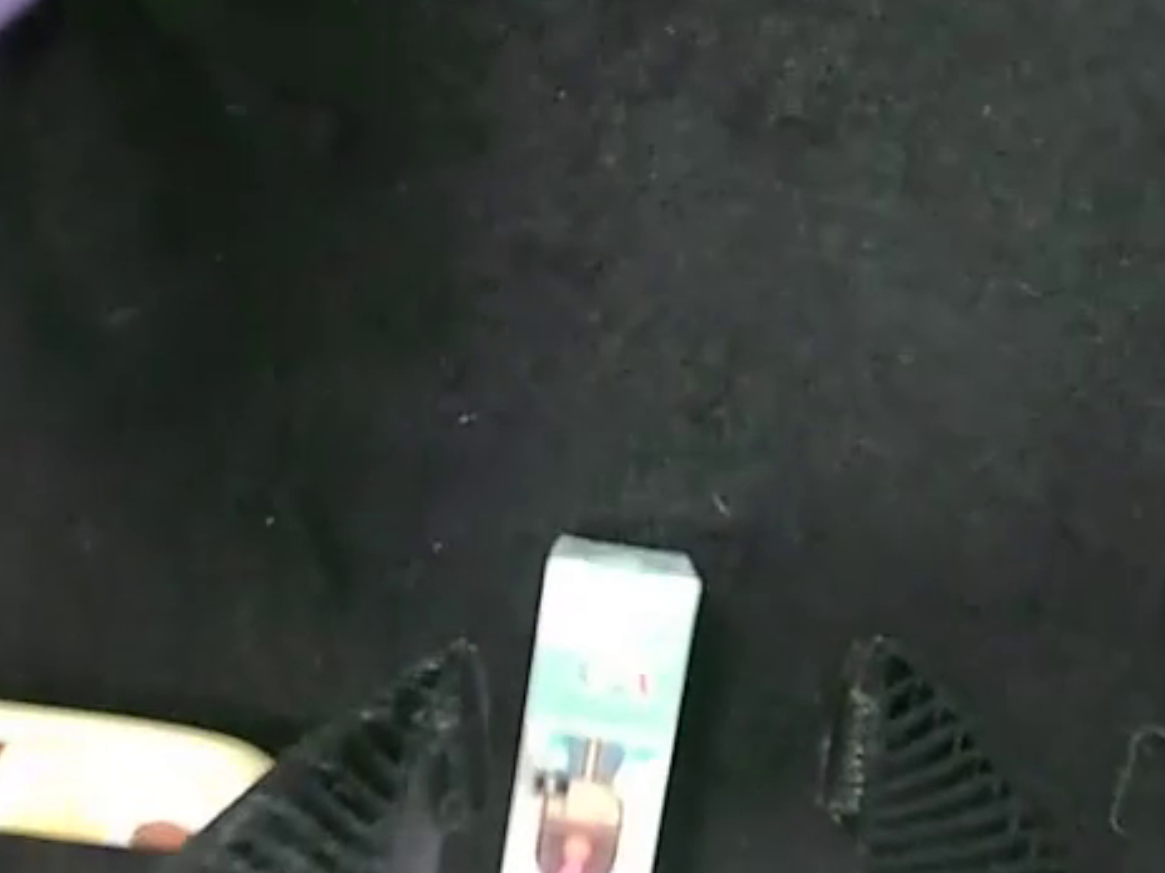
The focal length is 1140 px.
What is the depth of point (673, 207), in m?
0.134
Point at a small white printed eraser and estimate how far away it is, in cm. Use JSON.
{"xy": [590, 803], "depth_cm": 13.4}
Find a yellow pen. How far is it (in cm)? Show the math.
Pixel: (33, 766)
Edge pixels: (16, 833), (31, 706)
Size in the image = sqrt((31 - 16)^2 + (833 - 706)^2) = 128 px
Actual size ≈ 1.5 cm
Distance = focal length * actual size / size in the image = 1140 * 1.5 / 128 = 13.4 cm
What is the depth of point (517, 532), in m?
0.140
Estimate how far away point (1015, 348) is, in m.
0.134
